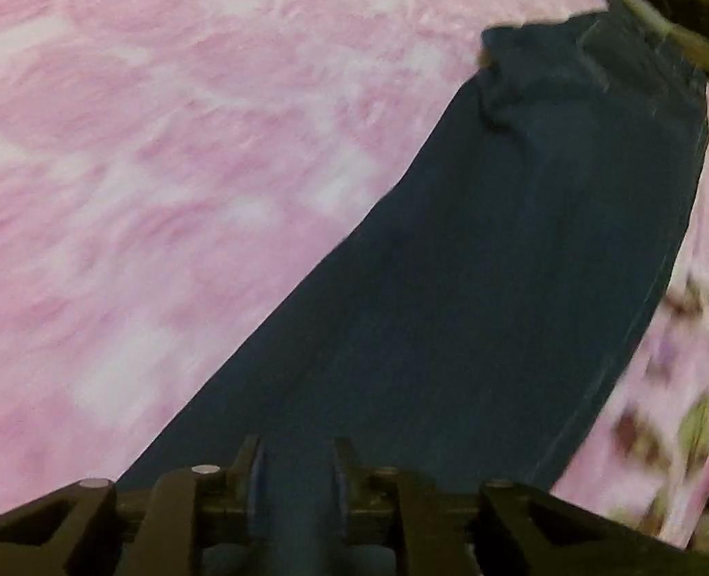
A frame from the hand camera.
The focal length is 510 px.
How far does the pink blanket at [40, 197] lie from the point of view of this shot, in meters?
0.258 m
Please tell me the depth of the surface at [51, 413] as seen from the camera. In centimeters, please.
21.0 cm
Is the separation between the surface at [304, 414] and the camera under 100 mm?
no
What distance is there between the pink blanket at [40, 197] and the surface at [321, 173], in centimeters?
17.6 cm
